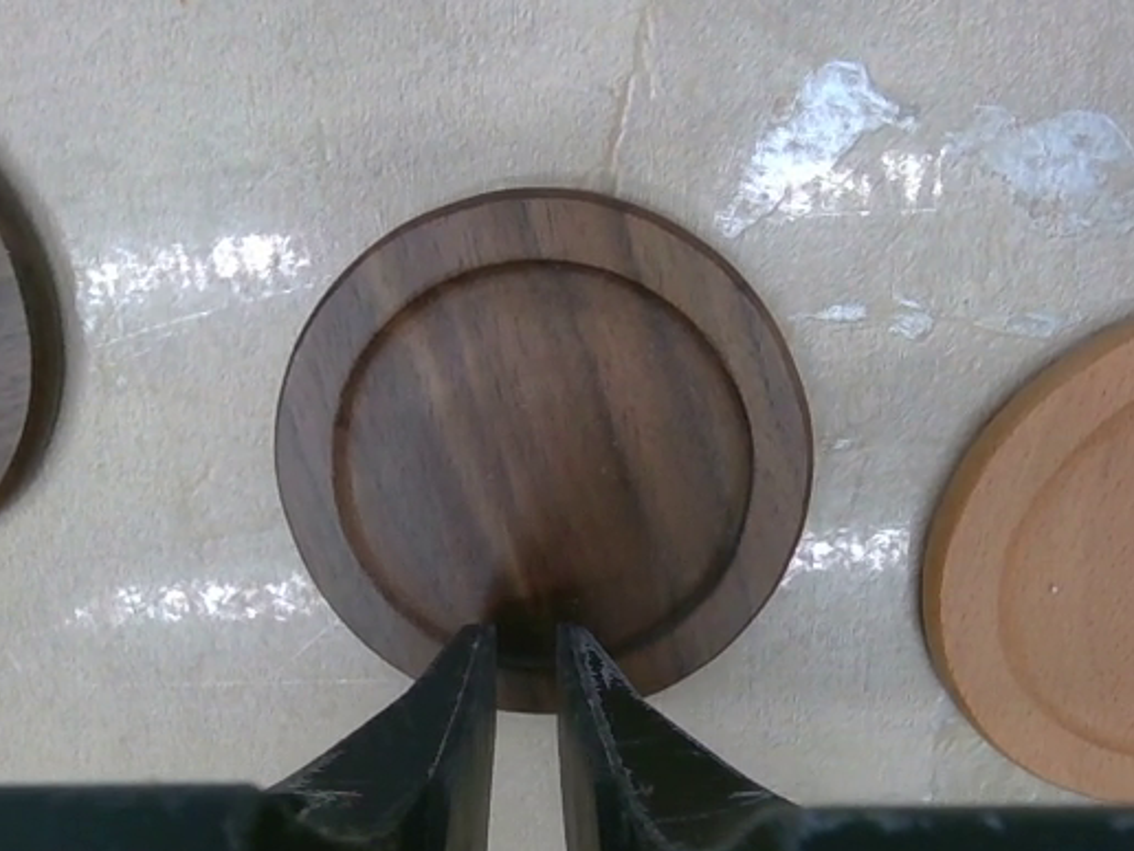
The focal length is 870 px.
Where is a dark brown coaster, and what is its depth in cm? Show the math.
Pixel: (541, 427)
Opposite edges: (278, 450), (809, 450)
Size in the image = 809 - 278 = 531 px
True size: about 8.9 cm
Depth = focal length * true size / size in the image = 870 * 8.9 / 531 = 14.6 cm
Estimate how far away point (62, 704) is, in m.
0.175
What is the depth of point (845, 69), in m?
0.127
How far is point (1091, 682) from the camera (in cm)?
14.8
